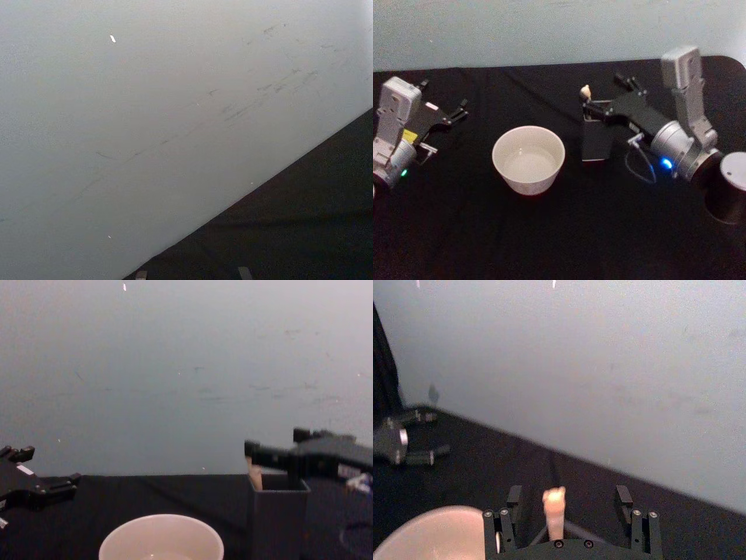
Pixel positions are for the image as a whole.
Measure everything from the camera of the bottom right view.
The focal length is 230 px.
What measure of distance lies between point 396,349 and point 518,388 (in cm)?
54.5

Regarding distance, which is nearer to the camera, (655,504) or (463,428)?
(655,504)

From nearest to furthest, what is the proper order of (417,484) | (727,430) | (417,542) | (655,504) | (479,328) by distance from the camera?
(417,542), (727,430), (655,504), (417,484), (479,328)

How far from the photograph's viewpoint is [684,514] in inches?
15.19

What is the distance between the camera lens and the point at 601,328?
410 millimetres

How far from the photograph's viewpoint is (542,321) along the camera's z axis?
0.464 m

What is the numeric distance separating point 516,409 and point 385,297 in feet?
1.868

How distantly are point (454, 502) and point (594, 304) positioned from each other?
42.8 cm

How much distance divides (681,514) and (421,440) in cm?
61.9

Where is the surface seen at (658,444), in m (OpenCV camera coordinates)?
(0.190, 0.047, 0.434)

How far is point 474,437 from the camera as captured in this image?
0.607 meters

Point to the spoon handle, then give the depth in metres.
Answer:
(554, 511), 0.195 metres

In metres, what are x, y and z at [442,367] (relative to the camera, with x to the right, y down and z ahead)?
(-0.352, -0.159, 0.695)

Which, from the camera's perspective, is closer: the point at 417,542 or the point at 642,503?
the point at 417,542

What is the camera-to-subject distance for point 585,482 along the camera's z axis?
1.496 feet

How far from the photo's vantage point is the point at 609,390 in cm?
44.6

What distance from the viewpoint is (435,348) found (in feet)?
2.220

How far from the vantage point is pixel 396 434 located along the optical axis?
1.117 ft
